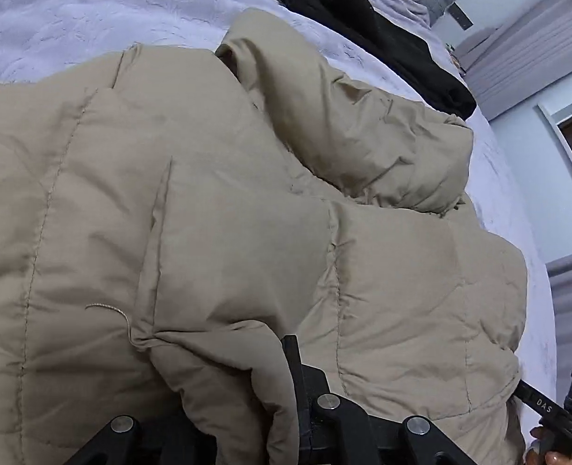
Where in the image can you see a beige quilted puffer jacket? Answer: (220, 213)
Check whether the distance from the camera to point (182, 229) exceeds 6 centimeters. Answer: yes
